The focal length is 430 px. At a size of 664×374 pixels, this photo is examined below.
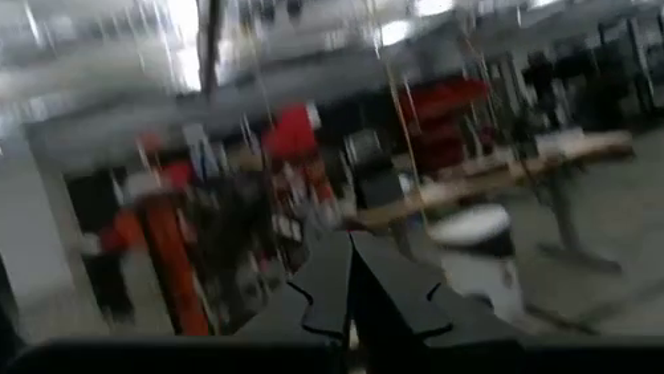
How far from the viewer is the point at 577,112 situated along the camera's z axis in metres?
4.391

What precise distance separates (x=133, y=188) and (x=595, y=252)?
2.984 metres

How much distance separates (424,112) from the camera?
379.8 centimetres

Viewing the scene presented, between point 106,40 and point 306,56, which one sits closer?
point 106,40

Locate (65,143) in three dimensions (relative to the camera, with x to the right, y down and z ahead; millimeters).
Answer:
(-2409, -387, 3694)

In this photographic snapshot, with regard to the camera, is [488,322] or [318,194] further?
[318,194]

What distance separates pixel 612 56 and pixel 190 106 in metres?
4.146

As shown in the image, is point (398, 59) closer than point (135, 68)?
No

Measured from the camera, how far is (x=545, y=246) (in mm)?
3373

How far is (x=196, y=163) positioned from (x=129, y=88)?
1763 mm

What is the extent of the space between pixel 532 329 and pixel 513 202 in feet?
7.334

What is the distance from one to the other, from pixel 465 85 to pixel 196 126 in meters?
2.454

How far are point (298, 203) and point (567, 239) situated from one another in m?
2.003

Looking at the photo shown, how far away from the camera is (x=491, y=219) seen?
240.4 cm

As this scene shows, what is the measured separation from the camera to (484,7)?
4188 mm

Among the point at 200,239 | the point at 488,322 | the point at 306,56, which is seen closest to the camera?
the point at 488,322

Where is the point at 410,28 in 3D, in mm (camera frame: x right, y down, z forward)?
(748, -1528, 4128)

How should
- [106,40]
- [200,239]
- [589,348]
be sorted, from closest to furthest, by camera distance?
1. [589,348]
2. [200,239]
3. [106,40]

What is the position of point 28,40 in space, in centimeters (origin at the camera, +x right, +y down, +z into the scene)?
(-237.0, -114.2, 313.7)

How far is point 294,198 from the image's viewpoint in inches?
95.70

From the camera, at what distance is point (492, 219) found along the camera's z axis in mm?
2405

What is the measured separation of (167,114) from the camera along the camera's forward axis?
3.759 metres

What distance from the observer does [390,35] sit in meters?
4.097
